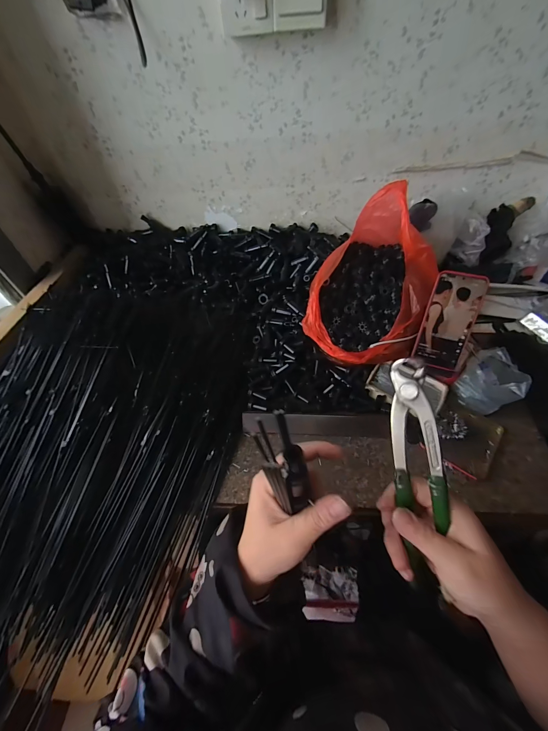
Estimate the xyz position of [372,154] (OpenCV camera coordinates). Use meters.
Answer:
(0.221, -0.472, 0.640)

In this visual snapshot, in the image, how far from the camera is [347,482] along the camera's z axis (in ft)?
1.507

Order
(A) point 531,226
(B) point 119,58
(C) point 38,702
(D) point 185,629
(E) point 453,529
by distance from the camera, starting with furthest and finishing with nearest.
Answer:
(A) point 531,226 > (B) point 119,58 > (C) point 38,702 > (D) point 185,629 > (E) point 453,529

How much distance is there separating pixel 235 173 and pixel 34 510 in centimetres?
75.9

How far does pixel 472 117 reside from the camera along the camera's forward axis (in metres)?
0.584

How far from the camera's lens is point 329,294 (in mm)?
566

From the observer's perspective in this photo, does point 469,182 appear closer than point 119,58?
No

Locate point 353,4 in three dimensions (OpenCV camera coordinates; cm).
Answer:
(13.4, -60.9, 48.2)

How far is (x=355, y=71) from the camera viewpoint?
0.544 metres

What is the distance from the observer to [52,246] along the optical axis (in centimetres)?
72.9

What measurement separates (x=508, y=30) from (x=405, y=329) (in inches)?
21.23

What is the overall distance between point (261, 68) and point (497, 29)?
414mm

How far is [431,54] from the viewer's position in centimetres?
52.2

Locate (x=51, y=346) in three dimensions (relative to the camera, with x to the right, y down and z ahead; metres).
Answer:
(-0.405, -0.034, 0.521)

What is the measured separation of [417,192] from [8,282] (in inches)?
37.83

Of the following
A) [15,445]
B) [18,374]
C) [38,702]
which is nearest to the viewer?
[38,702]

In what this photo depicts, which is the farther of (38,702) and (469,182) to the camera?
(469,182)

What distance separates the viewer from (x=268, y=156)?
2.148 feet

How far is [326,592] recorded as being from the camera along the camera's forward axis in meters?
0.945

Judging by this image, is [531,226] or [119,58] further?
[531,226]

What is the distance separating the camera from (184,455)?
0.476 m

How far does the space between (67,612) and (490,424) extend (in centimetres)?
68.6

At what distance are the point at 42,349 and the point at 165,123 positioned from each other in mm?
535
